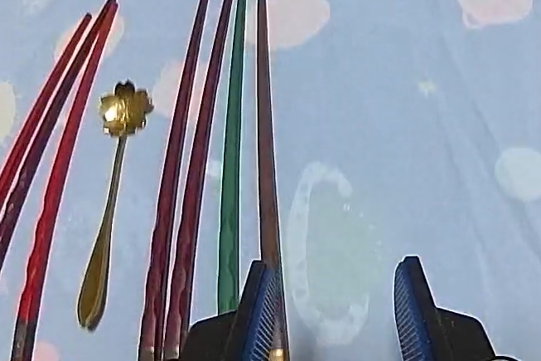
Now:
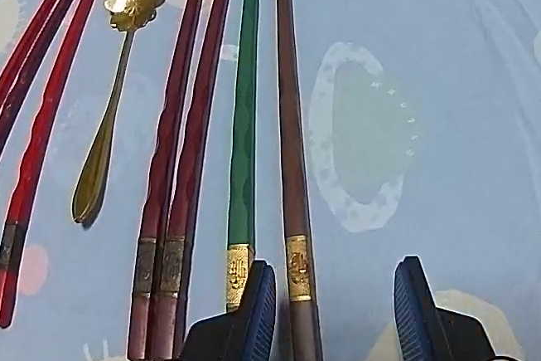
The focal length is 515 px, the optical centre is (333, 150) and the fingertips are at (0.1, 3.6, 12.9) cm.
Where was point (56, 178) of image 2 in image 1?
[61, 281]
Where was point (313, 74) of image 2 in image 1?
[291, 195]
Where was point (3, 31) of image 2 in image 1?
[1, 122]
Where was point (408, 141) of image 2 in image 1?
[374, 263]
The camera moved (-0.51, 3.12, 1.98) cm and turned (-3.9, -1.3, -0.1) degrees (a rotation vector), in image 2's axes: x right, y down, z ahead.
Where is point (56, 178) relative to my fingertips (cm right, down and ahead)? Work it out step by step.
In image 1: (61, 281)
Lens distortion: too large to triangulate
Depth by eye ≈ 17.7 cm
Right of the camera ≈ -10.6 cm
Down from the camera ≈ 1.1 cm
Offset = (right, down, depth) - fingertips = (-10.6, 1.1, 17.7) - (0.1, 3.6, 12.9) = (-10.7, -2.5, 4.8) cm
Would closing now pinch that exact spot? no
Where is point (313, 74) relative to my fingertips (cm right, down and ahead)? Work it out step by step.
In image 1: (291, 195)
Lens distortion: small
With the camera's turn undone = (291, 195) rotated by (3.9, 1.3, 0.1) degrees = (303, 160)
Disparity in y = 160 - 74 = 86 px
Pixels from centre = 160 - 150 = 10 px
Depth = (focal length * move down - pixels from centre * move ahead) / disparity = (515 * 3.12 - 10 * 1.98) / 86 = (1606.8 - 19.8) / 86 = 1587 / 86 = 18.5 cm
Right of the camera = (x - centre x) * depth / focal length = (313 - 333) * 18.5 / 515 = -0.7 cm
Down from the camera = (y - centre y) * depth / focal length = (74 - 150) * 18.5 / 515 = -2.7 cm
Offset = (right, down, depth) - fingertips = (-0.7, -2.7, 18.5) - (0.1, 3.6, 12.9) = (-0.8, -6.3, 5.6) cm
Would closing now pinch that exact spot? no
